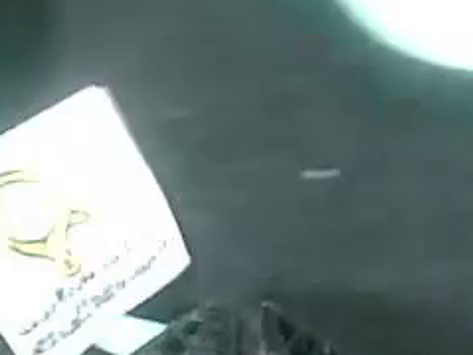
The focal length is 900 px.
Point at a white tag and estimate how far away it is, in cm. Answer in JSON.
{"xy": [58, 229], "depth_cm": 13.0}
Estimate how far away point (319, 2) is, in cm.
12.3
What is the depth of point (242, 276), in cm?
13.6
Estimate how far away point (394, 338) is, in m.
0.140
